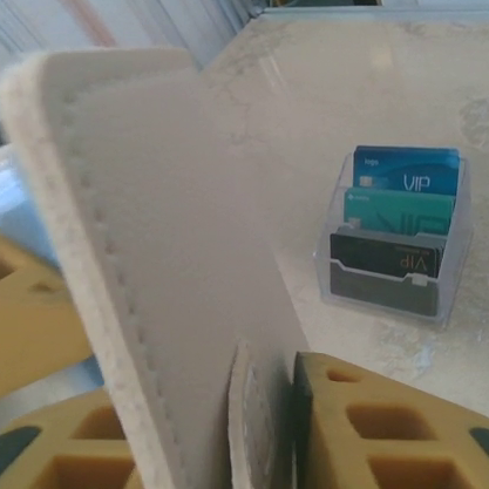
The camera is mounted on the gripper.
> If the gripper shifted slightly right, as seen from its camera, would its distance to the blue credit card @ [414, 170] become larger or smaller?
Smaller
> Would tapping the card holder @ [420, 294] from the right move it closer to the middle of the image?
Yes
